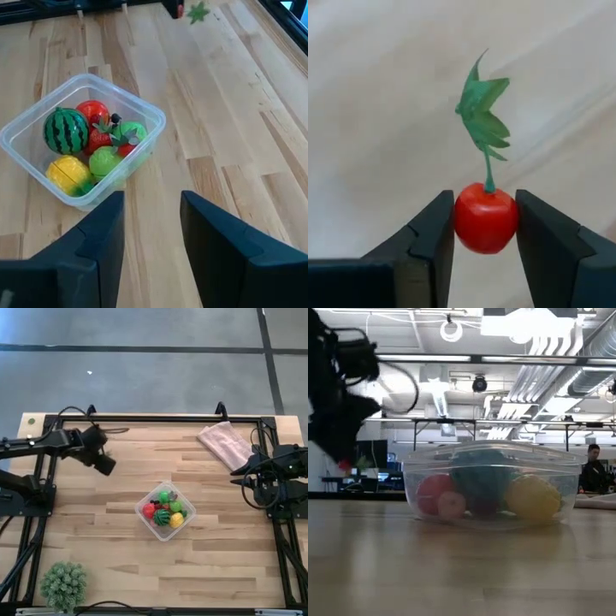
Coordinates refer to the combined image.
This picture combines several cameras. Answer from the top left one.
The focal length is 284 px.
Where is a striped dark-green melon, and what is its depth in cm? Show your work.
Location: (65, 132)
Edge pixels: (66, 108), (66, 154)
Size in the image = 154 - 108 = 46 px
True size ≈ 6.2 cm
Depth = focal length · true size / size in the image = 284 · 6.2 / 46 = 38.3 cm
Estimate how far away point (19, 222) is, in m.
0.367
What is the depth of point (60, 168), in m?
0.362
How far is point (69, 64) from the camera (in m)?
0.579
